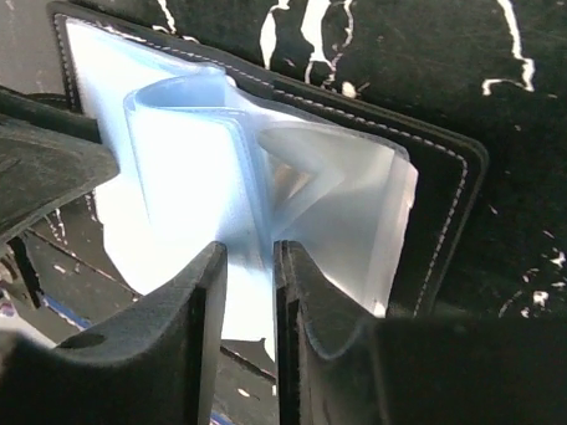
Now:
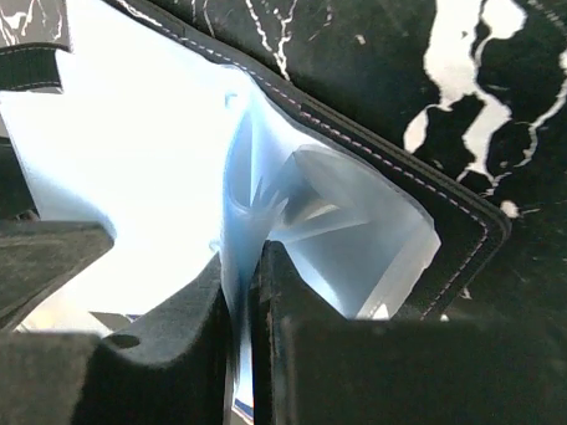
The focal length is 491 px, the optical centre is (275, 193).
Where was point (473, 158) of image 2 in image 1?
[312, 48]
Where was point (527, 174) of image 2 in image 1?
[354, 51]
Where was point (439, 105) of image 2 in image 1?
[279, 5]
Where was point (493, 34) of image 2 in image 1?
out of view
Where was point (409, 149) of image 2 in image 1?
[267, 55]
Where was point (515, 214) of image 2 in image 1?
[354, 93]
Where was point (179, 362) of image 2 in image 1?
on the gripper
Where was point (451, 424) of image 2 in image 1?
on the gripper
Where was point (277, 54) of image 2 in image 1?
out of view
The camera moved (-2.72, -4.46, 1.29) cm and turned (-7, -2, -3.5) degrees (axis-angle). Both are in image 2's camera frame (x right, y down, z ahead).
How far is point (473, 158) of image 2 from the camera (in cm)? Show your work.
Match in image 1: (312, 48)
Lens distortion: small
Corrected for the turn = (312, 48) rotated by (7, 2, 3.5) degrees = (342, -17)
Parallax in y = -17 − 158 = -175 px
Pixels from centre = -17 − 193 = -210 px
Depth = (focal length × move down − pixels from centre × move ahead) ÷ parallax = (491 × (-4.46) − (-210) × 1.29) ÷ (-175) = (-2189.86 − (-270.9)) ÷ (-175) = -1918.96 ÷ (-175) = 11.0 cm
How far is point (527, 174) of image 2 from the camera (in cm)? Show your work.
Match in image 1: (354, 51)
Lens distortion: small
Corrected for the turn = (354, 51) rotated by (7, 2, 3.5) degrees = (386, -12)
Parallax in y = -12 − 174 = -186 px
Pixels from centre = -12 − 193 = -205 px
Depth = (focal length × move down − pixels from centre × move ahead) ÷ parallax = (491 × (-4.46) − (-205) × 1.29) ÷ (-186) = (-2189.86 − (-264.45)) ÷ (-186) = -1925.41 ÷ (-186) = 10.4 cm
